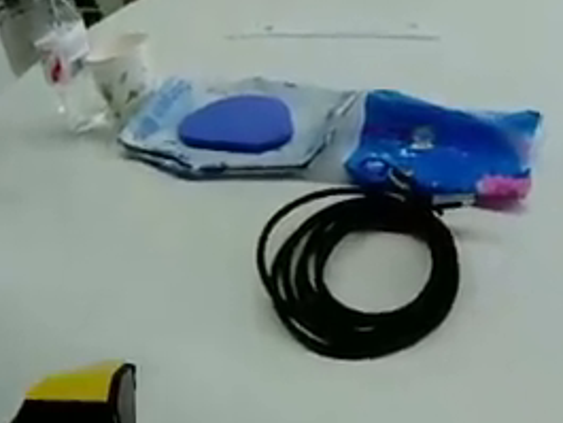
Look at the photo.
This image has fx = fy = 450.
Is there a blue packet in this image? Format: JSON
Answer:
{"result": true}
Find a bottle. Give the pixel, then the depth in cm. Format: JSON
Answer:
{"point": [66, 52], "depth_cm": 41.3}
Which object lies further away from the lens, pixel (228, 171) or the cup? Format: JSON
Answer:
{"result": "cup"}
